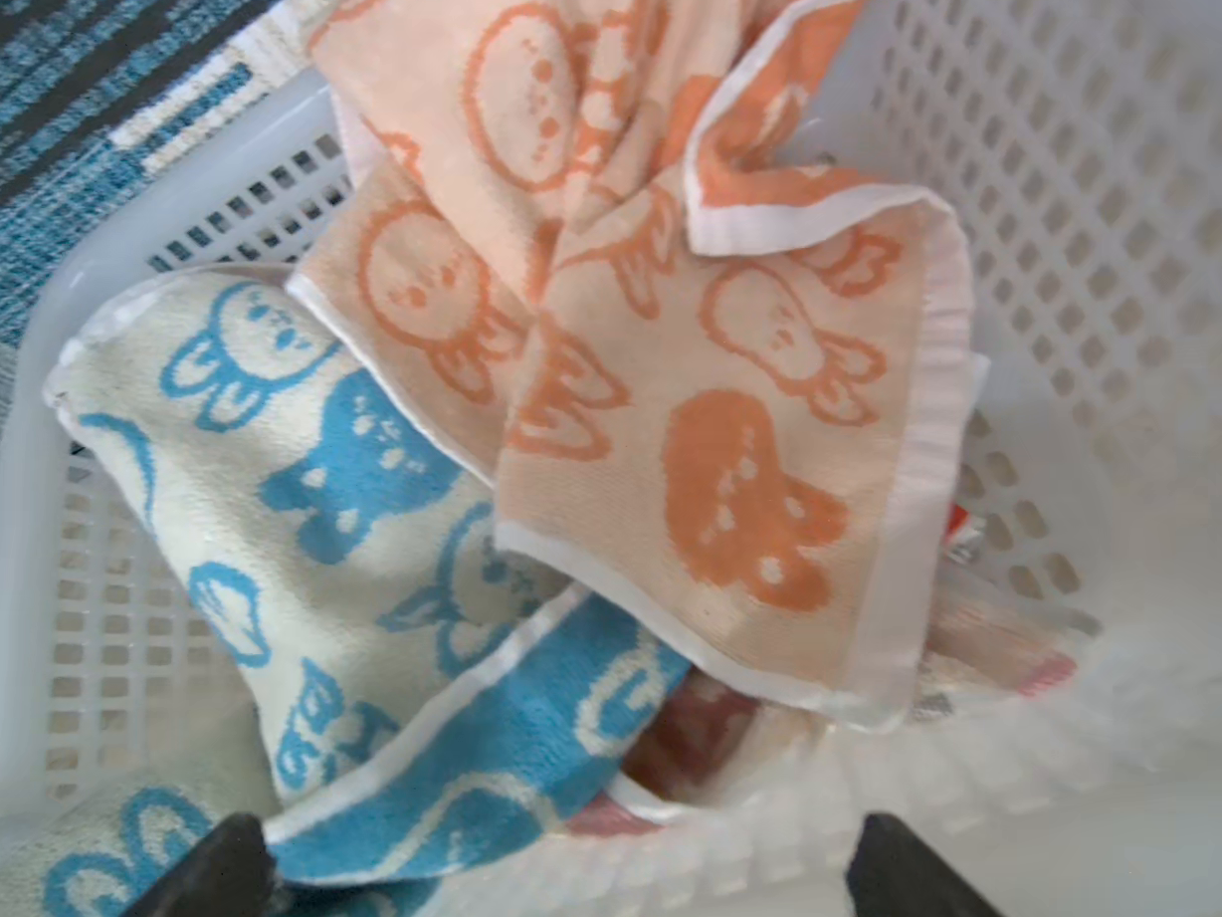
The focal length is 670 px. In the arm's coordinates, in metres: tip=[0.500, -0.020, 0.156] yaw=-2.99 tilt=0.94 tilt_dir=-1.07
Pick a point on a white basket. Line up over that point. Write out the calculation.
White basket: at (1218, 148)
Where the gripper would land: (686, 828)
Gap right in the image ≈ 0.124 m
Gap up in the image ≈ 0.119 m
Image right, in the arm's axes = (cos(yaw), sin(yaw)) = (cos(-2.99), sin(-2.99)) = (-0.989, -0.151)
Image up, in the arm's axes = (-sin(yaw), cos(yaw)) = (0.151, -0.989)
Move = gap right × image right + gap up × image up = 0.124 × (-0.989, -0.151) + 0.119 × (0.151, -0.989) = (-0.105, -0.136) m
Target = tip + move = (0.500, -0.020) + (-0.105, -0.136) = (0.395, -0.156) m
Distance to move = √((-0.105)² + (-0.136)²) = 0.172 m
Lined up to begin with (within 0.02 m)? 0.172 ≥ 0.02, so no
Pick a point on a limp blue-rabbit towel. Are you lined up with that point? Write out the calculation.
Limp blue-rabbit towel: at (455, 683)
Where the gripper would land: (686, 828)
Gap right in the image ≈ -0.051 m
Gap up in the image ≈ 0.030 m
Image right, in the arm's axes = (cos(yaw), sin(yaw)) = (cos(-2.99), sin(-2.99)) = (-0.989, -0.151)
Image up, in the arm's axes = (-sin(yaw), cos(yaw)) = (0.151, -0.989)
Move = gap right × image right + gap up × image up = -0.051 × (-0.989, -0.151) + 0.030 × (0.151, -0.989) = (0.055, -0.022) m
Target = tip + move = (0.500, -0.020) + (0.055, -0.022) = (0.555, -0.042) m
Distance to move = √(0.055² + (-0.022)²) = 0.059 m
Lined up (within 0.02 m)? 0.059 ≥ 0.02, so no
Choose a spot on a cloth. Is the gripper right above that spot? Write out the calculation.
Cloth: at (667, 327)
Where the gripper would land: (686, 828)
Gap right in the image ≈ 0.005 m (measured parallel to the ground, though from here the point appears left of the landing spot)
Gap up in the image ≈ 0.124 m
Image right, in the arm's axes = (cos(yaw), sin(yaw)) = (cos(-2.99), sin(-2.99)) = (-0.989, -0.151)
Image up, in the arm's axes = (-sin(yaw), cos(yaw)) = (0.151, -0.989)
Move = gap right × image right + gap up × image up = 0.005 × (-0.989, -0.151) + 0.124 × (0.151, -0.989) = (0.014, -0.123) m
Target = tip + move = (0.500, -0.020) + (0.014, -0.123) = (0.514, -0.143) m
Distance to move = √(0.014² + (-0.123)²) = 0.124 m
Lined up (within 0.02 m)? 0.124 ≥ 0.02, so no
